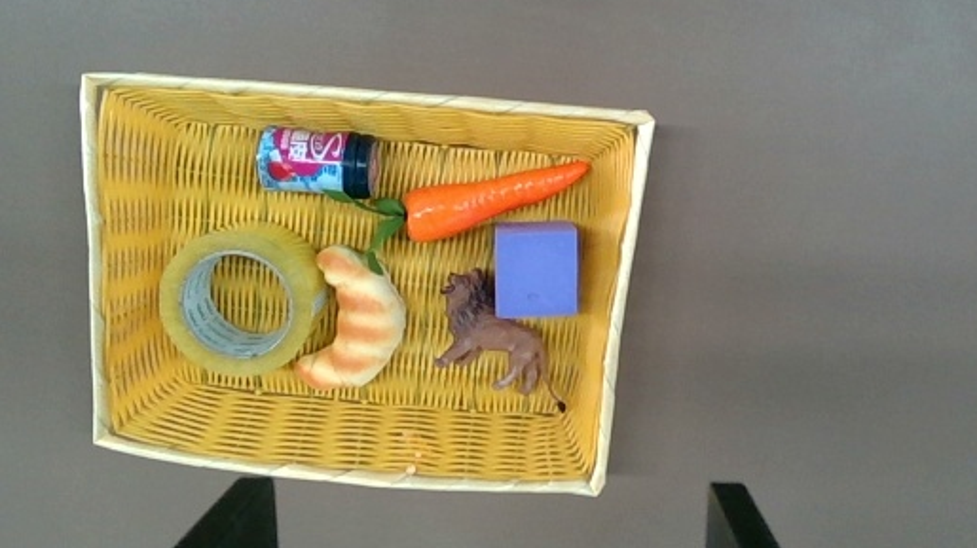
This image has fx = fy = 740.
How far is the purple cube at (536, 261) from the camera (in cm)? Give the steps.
Real size ≈ 6.7 cm
Edge pixels: (536, 222), (536, 315)
Apparent size = 315 − 222 = 93 px
Distance from the camera = focal length × real size / apparent size = 740 × 6.7 / 93 = 53.3 cm
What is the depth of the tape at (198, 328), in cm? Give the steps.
Real size ≈ 11.8 cm
Edge pixels: (165, 326), (320, 275)
Apparent size = √((320 − 165)² + (326 − 275)²) = 163 px
Distance from the camera = focal length × real size / apparent size = 740 × 11.8 / 163 = 53.6 cm
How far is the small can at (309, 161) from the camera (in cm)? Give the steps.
Real size ≈ 8.5 cm
Edge pixels: (256, 157), (379, 167)
Apparent size = √((379 − 256)² + (167 − 157)²) = 123 px
Distance from the camera = focal length × real size / apparent size = 740 × 8.5 / 123 = 51.1 cm
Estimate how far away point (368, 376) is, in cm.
57.2
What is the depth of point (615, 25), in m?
0.560
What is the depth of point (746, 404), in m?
0.620
